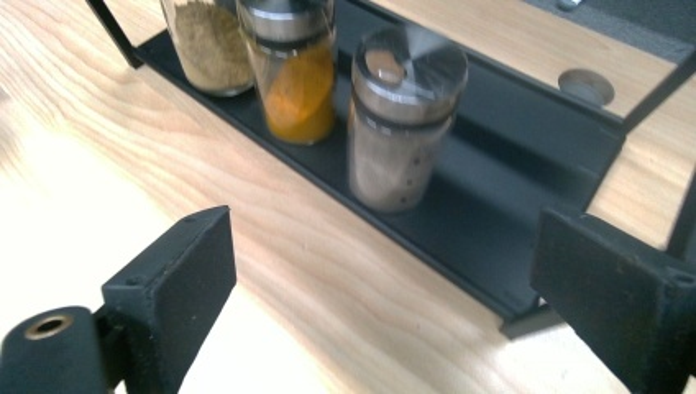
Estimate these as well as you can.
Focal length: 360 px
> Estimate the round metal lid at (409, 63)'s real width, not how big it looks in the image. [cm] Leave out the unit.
5.6
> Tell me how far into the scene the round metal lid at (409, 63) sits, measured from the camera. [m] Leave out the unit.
0.181
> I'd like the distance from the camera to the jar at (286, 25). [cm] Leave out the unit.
19.5
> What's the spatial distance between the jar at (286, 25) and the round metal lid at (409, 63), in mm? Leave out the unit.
72
